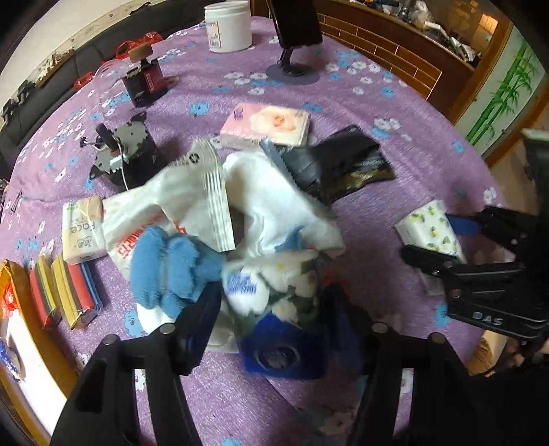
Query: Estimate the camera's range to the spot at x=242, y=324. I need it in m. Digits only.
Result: 0.092
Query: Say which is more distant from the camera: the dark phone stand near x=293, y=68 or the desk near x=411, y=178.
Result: dark phone stand
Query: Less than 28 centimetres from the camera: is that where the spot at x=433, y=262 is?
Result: Yes
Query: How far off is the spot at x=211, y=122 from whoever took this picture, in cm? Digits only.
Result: 20.5
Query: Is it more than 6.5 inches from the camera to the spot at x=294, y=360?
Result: No
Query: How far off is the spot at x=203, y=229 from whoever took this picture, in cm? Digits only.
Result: 11.8
